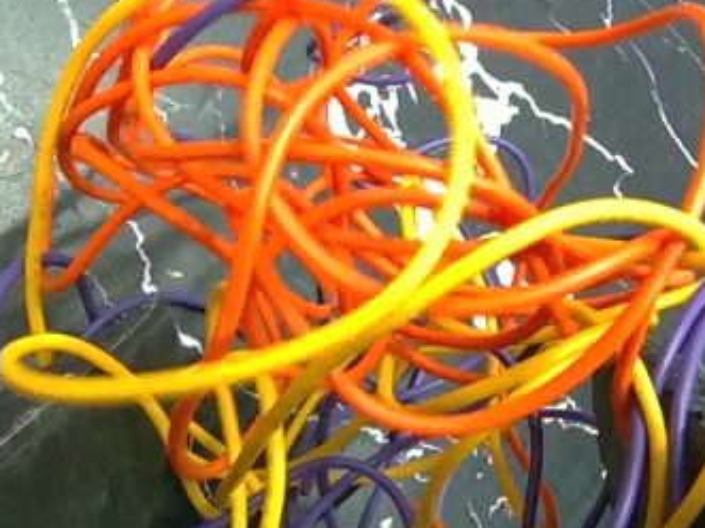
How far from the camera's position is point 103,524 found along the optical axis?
0.381 feet

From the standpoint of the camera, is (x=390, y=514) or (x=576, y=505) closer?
(x=390, y=514)

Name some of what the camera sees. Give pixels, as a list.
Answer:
- cables (358,288)

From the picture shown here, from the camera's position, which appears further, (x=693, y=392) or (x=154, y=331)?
(x=154, y=331)

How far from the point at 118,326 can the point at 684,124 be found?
0.588ft

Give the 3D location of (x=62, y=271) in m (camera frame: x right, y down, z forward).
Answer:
(-0.049, 0.001, 0.160)

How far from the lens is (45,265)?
15.7 cm

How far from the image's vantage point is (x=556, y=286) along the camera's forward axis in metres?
0.097

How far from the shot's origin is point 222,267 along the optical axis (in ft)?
0.579

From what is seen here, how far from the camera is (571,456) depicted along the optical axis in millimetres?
213

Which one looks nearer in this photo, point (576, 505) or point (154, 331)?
point (154, 331)

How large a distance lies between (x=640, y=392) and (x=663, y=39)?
181 mm

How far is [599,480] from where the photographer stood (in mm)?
216

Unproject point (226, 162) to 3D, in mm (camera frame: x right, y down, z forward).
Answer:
(-16, -13, 118)

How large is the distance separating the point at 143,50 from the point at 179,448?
0.061 m

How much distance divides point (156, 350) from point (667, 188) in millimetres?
160

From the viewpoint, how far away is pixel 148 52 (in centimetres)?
12.1

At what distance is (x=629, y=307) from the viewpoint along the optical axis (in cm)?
9.5
